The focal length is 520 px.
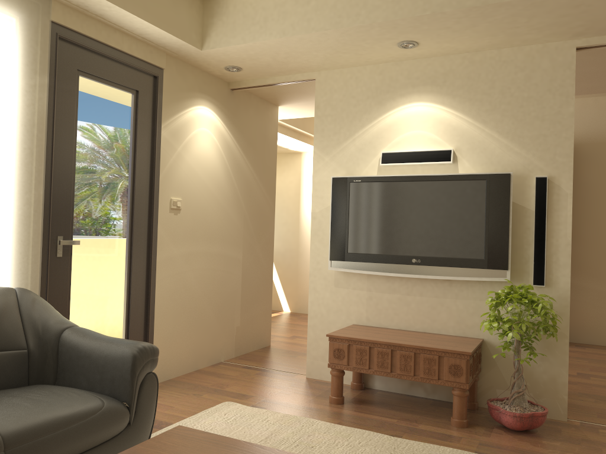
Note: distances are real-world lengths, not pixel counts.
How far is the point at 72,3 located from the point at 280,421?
294 centimetres

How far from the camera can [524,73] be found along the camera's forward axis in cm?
373

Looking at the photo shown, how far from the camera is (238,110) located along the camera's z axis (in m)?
5.04

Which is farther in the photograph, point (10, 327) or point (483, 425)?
point (483, 425)

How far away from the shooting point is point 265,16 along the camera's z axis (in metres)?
3.80

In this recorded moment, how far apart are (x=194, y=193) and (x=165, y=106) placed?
2.52 ft

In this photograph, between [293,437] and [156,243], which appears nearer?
[293,437]

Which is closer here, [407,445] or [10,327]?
[10,327]

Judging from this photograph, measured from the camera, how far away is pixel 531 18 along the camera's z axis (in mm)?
3267

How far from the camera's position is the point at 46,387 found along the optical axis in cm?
245

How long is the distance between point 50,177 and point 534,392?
350cm

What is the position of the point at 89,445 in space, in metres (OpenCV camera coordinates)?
(-0.91, 0.93, 2.23)

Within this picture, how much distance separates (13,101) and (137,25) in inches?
40.5

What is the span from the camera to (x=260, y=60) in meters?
4.22

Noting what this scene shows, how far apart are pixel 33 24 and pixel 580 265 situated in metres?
6.20

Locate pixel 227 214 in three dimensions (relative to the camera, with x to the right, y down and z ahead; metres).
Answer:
(-0.71, -0.12, 4.92)

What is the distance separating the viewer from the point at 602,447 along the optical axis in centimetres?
311

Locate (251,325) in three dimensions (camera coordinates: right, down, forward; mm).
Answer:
(-520, 1002, 5335)

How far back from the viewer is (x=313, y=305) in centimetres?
442

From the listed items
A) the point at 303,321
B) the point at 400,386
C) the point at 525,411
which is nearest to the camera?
the point at 525,411

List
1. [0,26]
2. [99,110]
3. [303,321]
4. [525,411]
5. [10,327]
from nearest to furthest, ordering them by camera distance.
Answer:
[10,327] < [0,26] < [525,411] < [99,110] < [303,321]

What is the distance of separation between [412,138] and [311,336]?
1.82 meters

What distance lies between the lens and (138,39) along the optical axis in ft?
12.6
